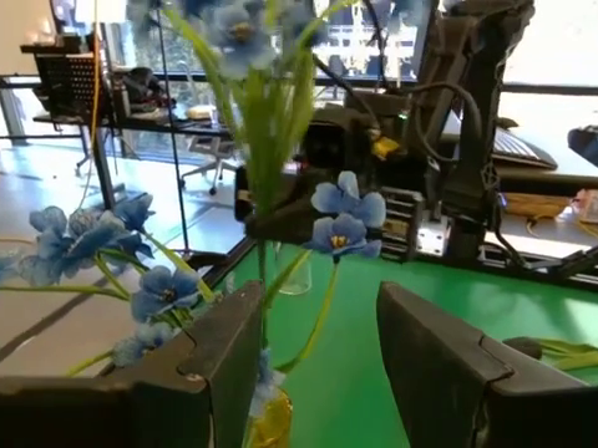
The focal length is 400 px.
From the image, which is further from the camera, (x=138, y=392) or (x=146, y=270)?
(x=146, y=270)

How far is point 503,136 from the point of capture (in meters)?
1.204

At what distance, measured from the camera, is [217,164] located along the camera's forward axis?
3.763 m

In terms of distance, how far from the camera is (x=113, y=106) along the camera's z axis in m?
2.263

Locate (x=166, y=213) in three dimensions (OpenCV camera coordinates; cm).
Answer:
(-102.4, -8.1, 307.7)

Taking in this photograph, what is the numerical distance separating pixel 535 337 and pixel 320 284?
30.5 centimetres

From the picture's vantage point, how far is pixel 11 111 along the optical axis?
381.4 cm

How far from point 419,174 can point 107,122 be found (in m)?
2.299

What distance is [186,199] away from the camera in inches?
132.72

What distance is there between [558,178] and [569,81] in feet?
8.607

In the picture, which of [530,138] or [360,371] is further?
[530,138]

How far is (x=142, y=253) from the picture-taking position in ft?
0.696

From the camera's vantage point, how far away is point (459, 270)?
2.273ft

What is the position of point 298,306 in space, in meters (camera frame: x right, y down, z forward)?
(-0.002, 0.122, 0.594)

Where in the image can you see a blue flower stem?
(320, 321)

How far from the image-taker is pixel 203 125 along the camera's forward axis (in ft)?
7.276

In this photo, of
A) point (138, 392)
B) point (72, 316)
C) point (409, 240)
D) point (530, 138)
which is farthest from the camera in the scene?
point (72, 316)

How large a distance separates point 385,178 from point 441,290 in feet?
1.084
